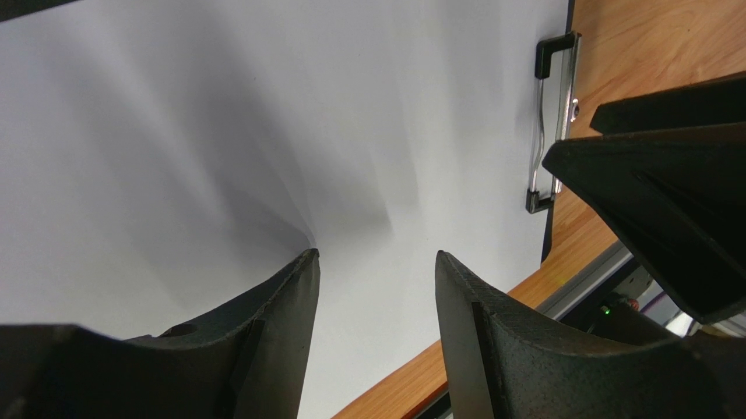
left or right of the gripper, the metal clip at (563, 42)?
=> Right.
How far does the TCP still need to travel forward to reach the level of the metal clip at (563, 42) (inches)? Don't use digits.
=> Three inches.
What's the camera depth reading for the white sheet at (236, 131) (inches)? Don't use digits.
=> Four inches.
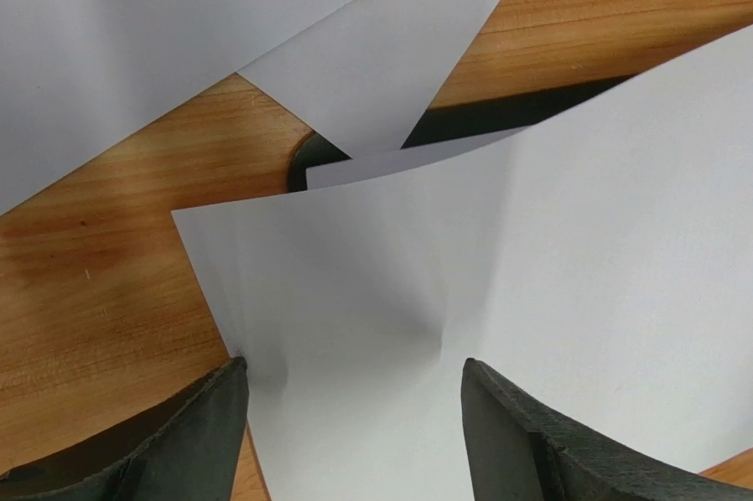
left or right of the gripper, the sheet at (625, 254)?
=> Right.
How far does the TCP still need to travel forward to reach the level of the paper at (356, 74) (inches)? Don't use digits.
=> Two inches.
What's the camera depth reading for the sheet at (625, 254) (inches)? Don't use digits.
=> Eight inches.
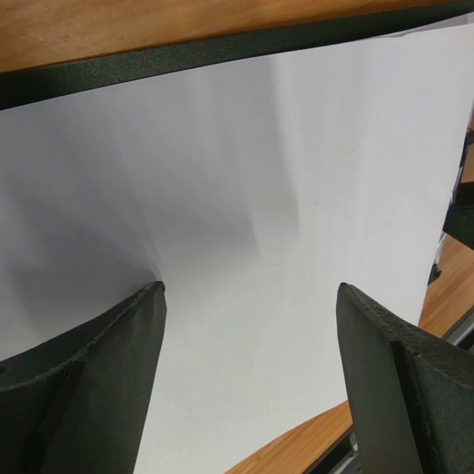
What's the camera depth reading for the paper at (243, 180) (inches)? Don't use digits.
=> Six inches.
